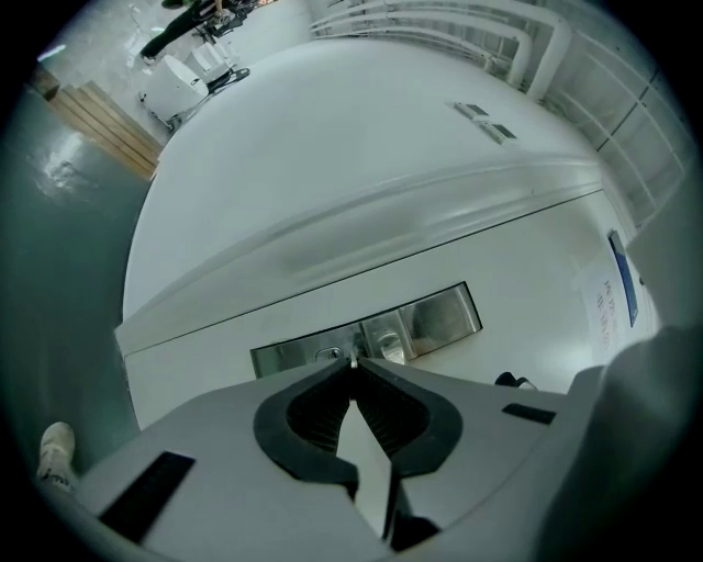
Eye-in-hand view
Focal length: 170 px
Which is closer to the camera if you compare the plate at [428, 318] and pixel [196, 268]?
Closer: the plate at [428, 318]
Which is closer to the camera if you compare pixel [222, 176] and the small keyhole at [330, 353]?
Closer: the small keyhole at [330, 353]
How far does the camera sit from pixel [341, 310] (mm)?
It's about 217 mm away.
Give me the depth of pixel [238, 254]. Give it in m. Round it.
0.24 m from the camera.
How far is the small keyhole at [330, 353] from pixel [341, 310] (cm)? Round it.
6 cm or so.
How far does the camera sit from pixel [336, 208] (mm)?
About 223 mm.
